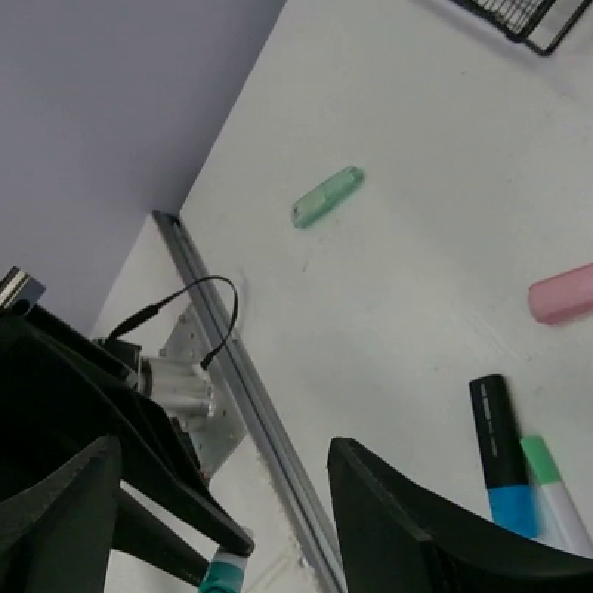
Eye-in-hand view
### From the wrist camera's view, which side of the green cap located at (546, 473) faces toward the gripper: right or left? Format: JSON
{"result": "left"}

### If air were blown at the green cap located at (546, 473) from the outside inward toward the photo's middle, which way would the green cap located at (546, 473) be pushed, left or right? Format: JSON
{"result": "left"}

